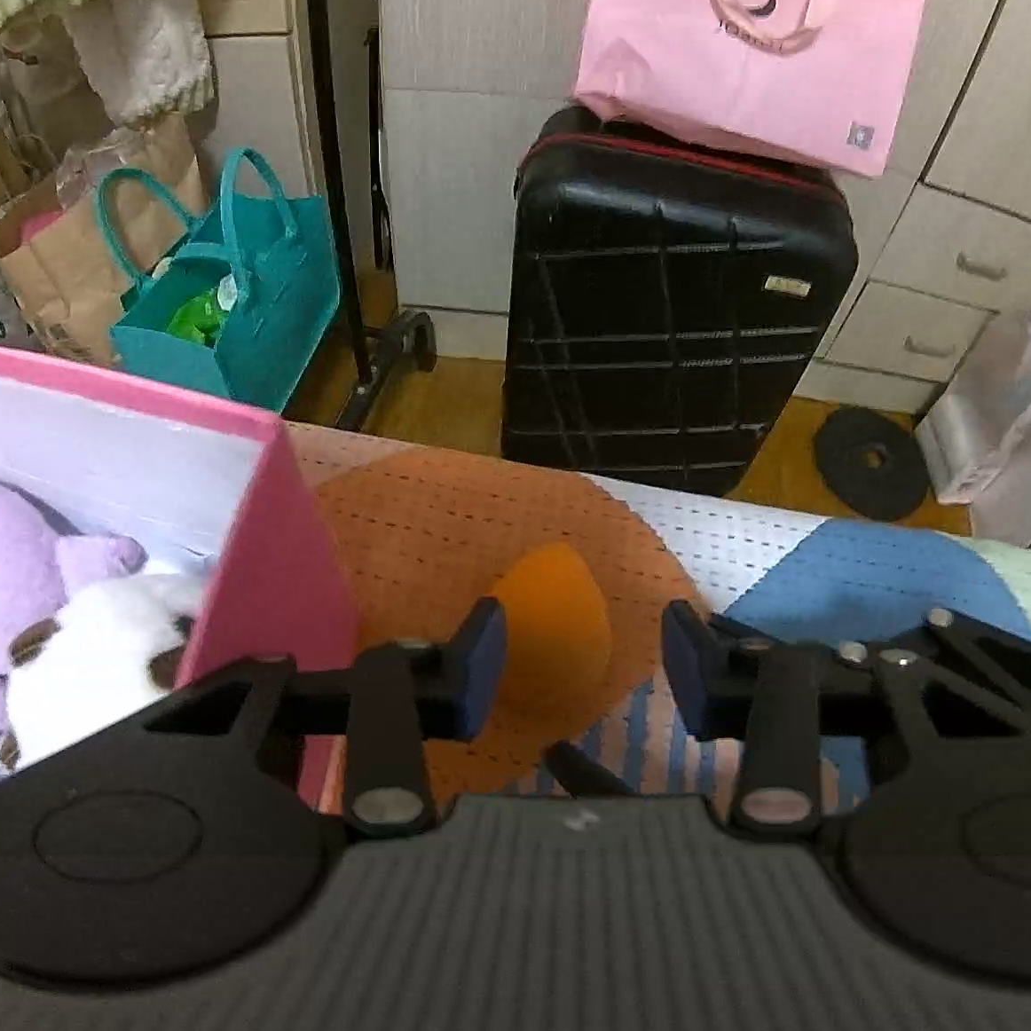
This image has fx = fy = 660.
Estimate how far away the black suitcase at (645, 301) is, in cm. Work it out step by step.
True span ≈ 34.7 cm
Edge pixels: (511, 276), (823, 335)
Apparent span = sqrt((823 - 511)^2 + (335 - 276)^2) = 318 px
Depth = focal length * true span / apparent span = 660 * 34.7 / 318 = 72.0 cm
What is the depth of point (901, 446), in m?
1.143
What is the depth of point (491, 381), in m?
1.129
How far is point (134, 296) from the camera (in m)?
0.722
